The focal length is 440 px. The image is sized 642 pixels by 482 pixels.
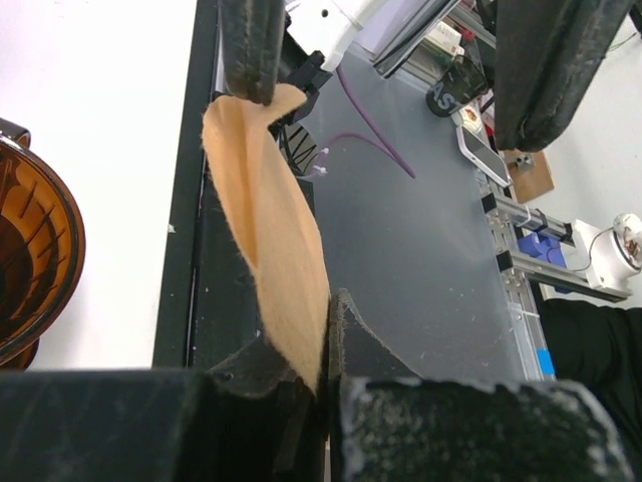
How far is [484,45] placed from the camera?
3.875 ft

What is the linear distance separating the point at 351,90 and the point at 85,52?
38.7cm

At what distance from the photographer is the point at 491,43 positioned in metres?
1.218

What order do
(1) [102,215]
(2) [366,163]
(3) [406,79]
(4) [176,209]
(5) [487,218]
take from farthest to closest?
(3) [406,79]
(5) [487,218]
(2) [366,163]
(4) [176,209]
(1) [102,215]

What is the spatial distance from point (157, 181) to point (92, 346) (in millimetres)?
175

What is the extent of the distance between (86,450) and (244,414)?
0.016m

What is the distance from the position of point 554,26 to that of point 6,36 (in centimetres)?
51.7

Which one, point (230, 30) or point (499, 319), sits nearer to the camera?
point (230, 30)

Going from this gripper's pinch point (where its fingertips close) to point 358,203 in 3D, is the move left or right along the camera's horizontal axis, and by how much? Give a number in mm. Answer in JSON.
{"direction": "right", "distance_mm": 50}

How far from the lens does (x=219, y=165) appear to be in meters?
0.082

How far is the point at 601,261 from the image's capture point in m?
0.864

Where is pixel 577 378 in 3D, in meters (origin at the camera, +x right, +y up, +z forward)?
(0.512, -0.273, 0.834)

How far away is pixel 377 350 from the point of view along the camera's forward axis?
0.088m

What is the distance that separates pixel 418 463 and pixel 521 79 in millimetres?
77

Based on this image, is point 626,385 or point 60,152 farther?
point 626,385

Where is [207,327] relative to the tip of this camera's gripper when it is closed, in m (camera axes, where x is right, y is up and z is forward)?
(-0.109, -0.063, 0.262)

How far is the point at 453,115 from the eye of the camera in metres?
0.856

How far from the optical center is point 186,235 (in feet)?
1.458

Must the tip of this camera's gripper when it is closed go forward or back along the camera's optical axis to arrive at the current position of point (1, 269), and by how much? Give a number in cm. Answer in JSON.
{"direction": "forward", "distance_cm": 5.2}

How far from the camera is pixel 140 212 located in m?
0.426

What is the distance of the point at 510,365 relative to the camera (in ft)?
2.091

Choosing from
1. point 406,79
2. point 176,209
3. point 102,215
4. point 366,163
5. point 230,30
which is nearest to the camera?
point 230,30

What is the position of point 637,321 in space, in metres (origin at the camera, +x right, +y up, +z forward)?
(0.704, -0.179, 0.921)

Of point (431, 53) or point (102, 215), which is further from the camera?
point (431, 53)

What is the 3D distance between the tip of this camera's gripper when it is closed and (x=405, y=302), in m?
0.442

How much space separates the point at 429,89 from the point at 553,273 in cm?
42.1

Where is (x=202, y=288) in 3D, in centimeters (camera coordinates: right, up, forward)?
(-11.4, -4.6, 42.6)
